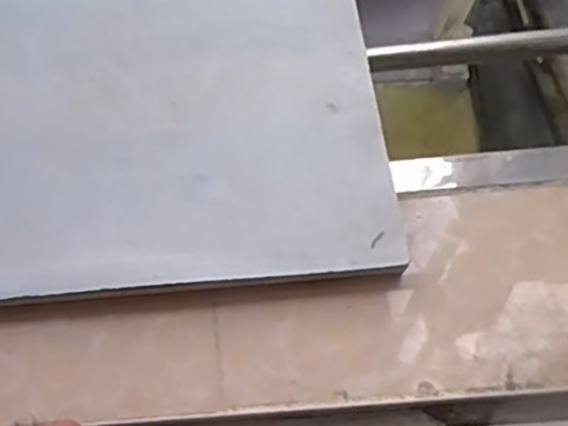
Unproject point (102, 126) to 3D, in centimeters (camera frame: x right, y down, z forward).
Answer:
(-11.6, -5.5, 41.7)

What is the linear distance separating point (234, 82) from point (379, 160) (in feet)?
0.35

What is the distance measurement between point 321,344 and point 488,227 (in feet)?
0.41

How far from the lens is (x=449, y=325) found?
40.2cm

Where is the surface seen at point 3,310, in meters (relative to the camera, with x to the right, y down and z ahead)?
(-0.164, 0.057, 0.377)

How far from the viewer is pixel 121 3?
454mm

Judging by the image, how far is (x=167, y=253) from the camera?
392mm

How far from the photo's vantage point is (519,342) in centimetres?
40.0

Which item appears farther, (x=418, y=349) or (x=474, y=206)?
(x=474, y=206)

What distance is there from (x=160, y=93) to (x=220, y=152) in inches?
2.29

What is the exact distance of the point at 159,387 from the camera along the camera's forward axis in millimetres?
377

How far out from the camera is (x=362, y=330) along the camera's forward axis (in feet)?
1.29

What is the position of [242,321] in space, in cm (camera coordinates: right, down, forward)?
(-2.5, 6.3, 39.2)

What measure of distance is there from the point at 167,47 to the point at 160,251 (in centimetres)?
14.6

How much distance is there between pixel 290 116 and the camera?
433 millimetres

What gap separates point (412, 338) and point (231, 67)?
0.675 feet

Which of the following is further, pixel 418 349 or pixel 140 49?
pixel 140 49

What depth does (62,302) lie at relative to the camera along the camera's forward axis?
1.249ft

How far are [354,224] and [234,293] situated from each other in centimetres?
8.1

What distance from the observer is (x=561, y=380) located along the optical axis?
1.288ft
